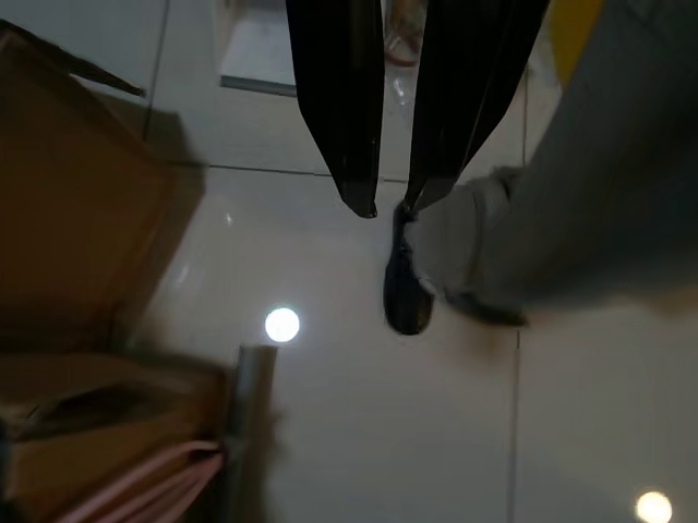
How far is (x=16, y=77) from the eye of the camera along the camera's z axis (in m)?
0.333

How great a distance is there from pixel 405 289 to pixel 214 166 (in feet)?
1.062

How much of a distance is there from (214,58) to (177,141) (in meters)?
0.133

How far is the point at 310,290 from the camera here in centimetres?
60.8

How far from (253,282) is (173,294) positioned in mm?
111

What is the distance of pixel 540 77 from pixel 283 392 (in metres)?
0.599

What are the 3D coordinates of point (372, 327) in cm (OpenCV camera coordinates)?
(3.2, 8.2, 60.6)

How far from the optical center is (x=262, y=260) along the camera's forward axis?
609 millimetres

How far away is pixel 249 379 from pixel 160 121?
1.290 feet

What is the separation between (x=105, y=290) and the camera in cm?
54.3

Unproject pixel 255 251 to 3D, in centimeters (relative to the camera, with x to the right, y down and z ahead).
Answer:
(-13.2, -2.5, 61.0)

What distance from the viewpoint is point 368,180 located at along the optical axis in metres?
0.085

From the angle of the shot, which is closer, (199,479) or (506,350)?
(199,479)

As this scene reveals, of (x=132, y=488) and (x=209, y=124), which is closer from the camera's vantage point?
(x=132, y=488)

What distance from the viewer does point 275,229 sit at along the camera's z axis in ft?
2.014

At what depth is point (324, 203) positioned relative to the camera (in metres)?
0.617

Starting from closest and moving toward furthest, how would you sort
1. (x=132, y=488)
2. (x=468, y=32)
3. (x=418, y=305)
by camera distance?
(x=468, y=32) < (x=132, y=488) < (x=418, y=305)

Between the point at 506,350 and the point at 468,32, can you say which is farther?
the point at 506,350

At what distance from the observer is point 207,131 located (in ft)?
2.038

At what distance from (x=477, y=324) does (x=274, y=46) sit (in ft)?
1.599

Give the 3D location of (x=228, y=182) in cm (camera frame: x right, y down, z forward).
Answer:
(-17.3, -12.4, 61.8)

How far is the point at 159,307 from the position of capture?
0.596 m

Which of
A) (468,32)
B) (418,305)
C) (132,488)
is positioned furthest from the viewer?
(418,305)
